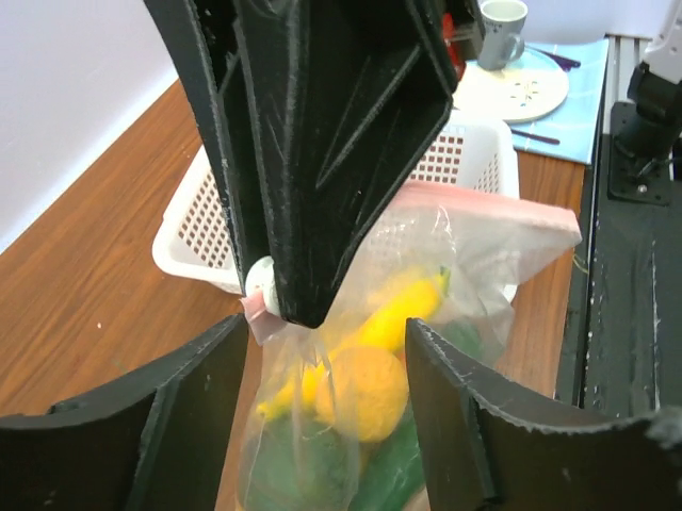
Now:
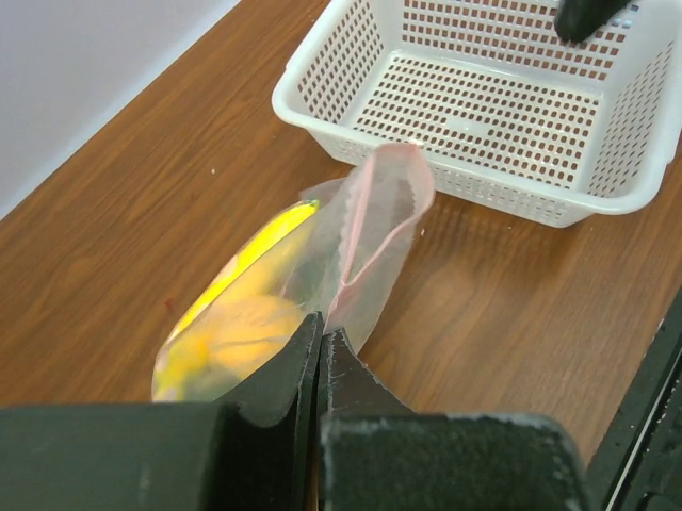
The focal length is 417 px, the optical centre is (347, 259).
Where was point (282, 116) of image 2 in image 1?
[164, 268]
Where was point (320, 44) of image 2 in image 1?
[195, 189]
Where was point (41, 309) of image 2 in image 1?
out of view
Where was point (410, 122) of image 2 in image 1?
hidden
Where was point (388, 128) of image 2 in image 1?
hidden
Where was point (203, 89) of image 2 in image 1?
[79, 238]
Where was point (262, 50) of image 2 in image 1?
[140, 190]
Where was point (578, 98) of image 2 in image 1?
hidden
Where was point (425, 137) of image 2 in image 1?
hidden
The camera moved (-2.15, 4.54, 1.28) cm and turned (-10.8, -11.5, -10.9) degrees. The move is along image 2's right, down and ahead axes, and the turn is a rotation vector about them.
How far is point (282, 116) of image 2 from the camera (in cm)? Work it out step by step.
In image 1: (164, 268)
Lens distortion: small
Without the rotation = (164, 268) rotated by (10.8, 11.5, 10.9) degrees = (263, 165)
Parallax in y = 165 - 116 = 49 px
Pixels from centre = 165 - 259 = -94 px
Depth = (focal length * move down - pixels from centre * move ahead) / parallax = (417 * 4.54 - (-94) * 1.28) / 49 = (1893.18 - (-120.32)) / 49 = 2013.5 / 49 = 41.1 cm
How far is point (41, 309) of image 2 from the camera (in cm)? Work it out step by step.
In image 1: out of view, so can't triangulate
Depth by eye ~ 47.5 cm
